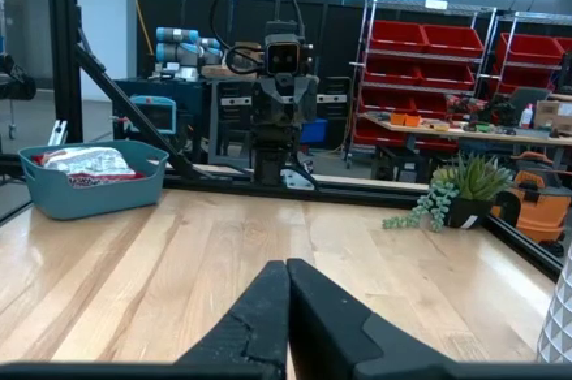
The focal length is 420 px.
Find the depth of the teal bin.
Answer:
Around 592 millimetres
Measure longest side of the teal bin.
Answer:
Around 192 millimetres
